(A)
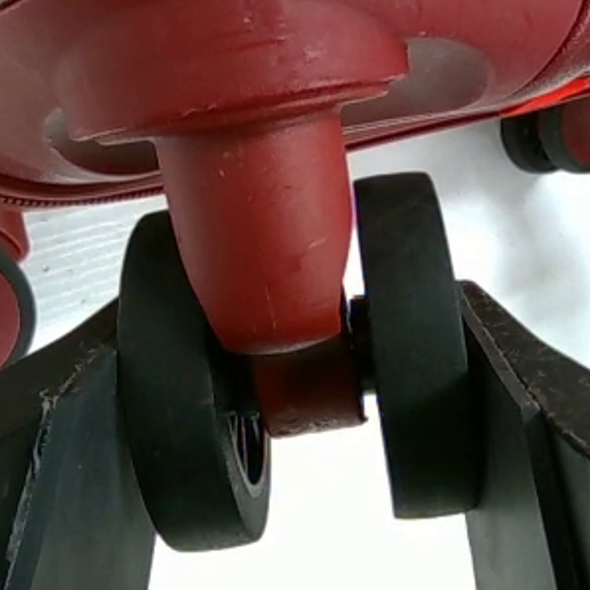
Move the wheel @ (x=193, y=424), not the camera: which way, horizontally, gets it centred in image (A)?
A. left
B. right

B

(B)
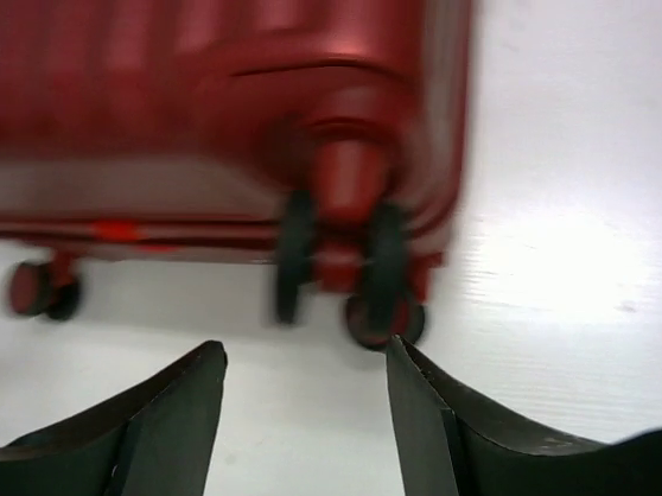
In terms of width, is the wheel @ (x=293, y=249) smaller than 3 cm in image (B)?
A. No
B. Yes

B

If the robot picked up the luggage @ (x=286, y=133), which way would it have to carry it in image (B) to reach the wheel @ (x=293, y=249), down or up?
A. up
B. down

B

